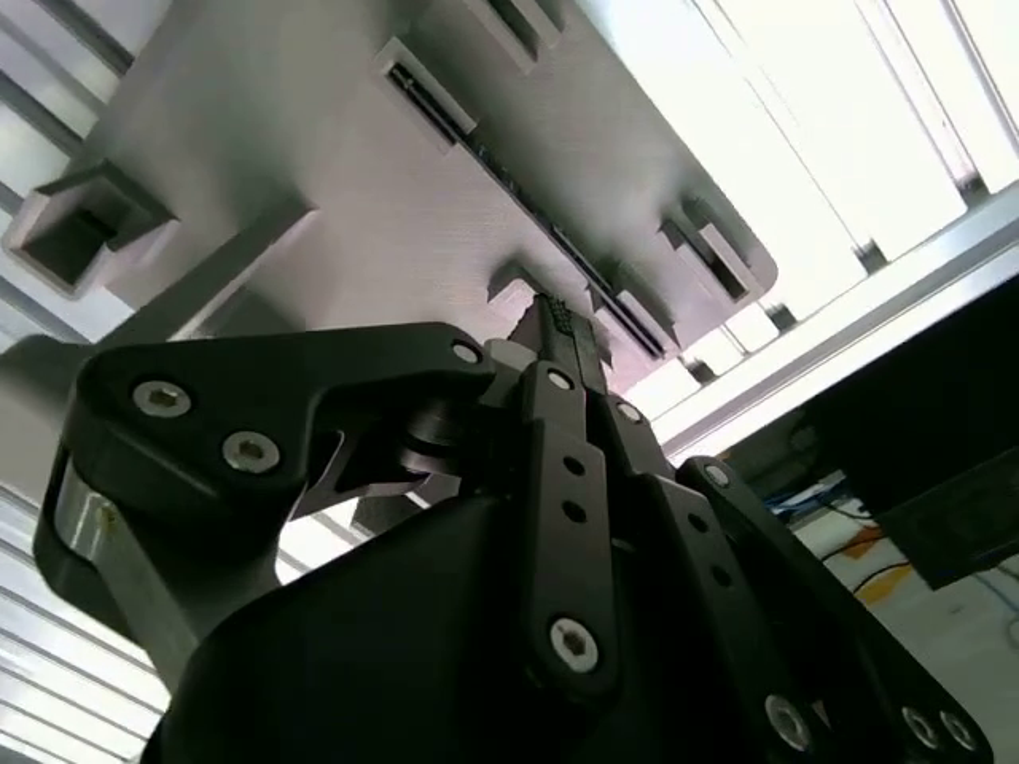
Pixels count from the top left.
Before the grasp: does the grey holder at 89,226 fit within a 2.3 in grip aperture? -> yes
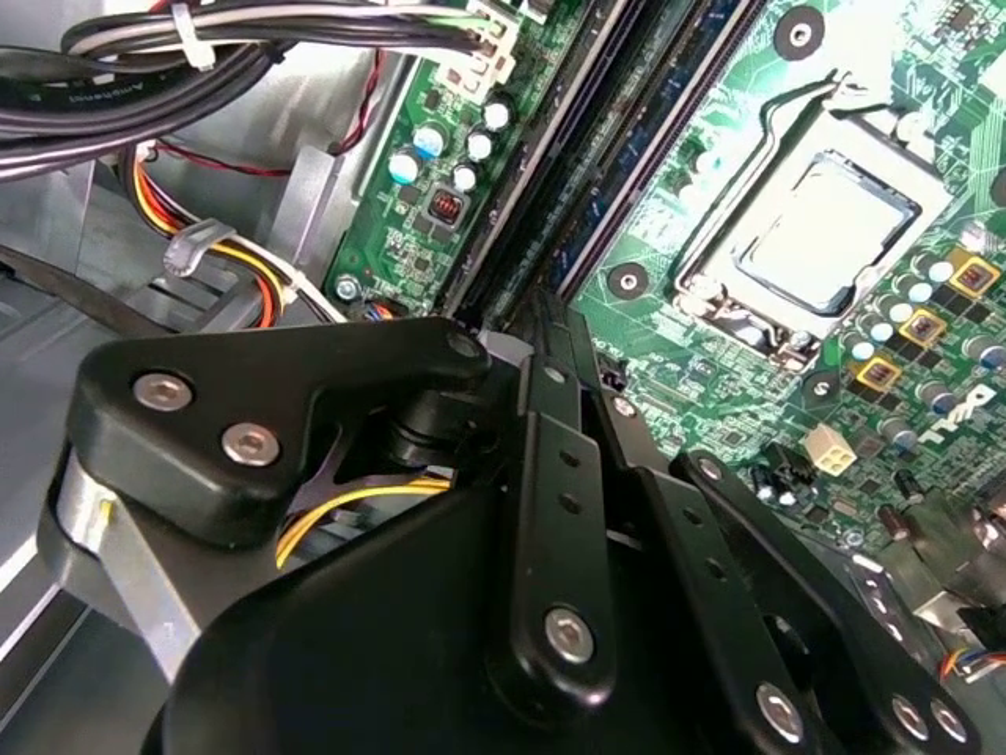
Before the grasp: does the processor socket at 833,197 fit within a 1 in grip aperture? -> no
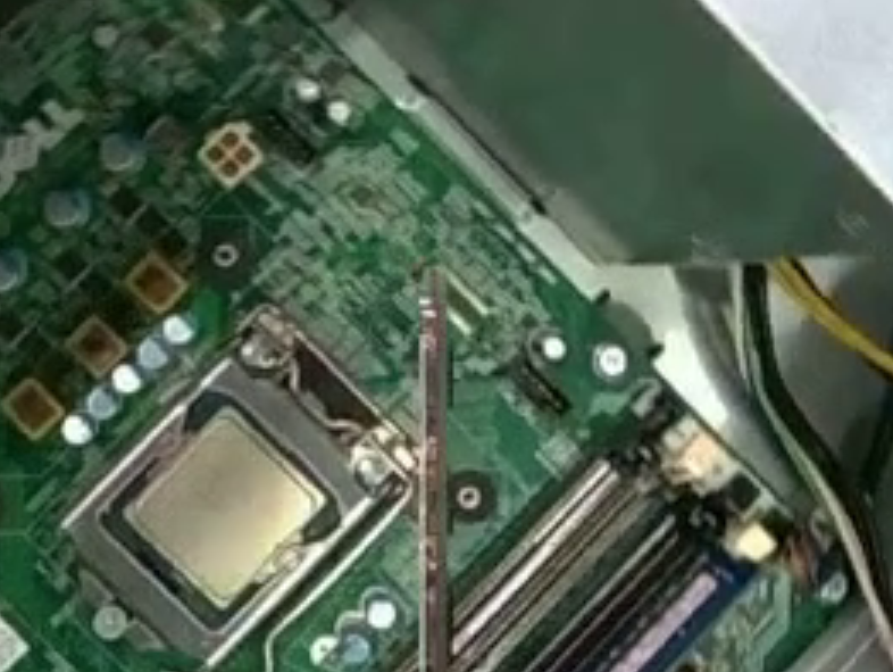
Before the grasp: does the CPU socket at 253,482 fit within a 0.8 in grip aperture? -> no
